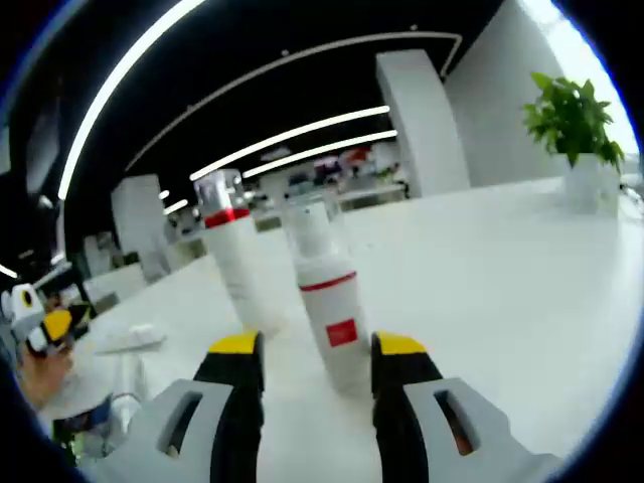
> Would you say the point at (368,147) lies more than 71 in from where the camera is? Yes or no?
yes
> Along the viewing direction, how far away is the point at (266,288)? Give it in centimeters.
Roughly 19.5 cm.
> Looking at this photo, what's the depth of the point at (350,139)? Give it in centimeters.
It's 395.7 cm away.
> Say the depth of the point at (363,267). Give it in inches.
That's 12.3 in.
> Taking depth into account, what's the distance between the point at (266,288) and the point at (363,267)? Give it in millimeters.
Approximately 166 mm.
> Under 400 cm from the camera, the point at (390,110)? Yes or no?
yes
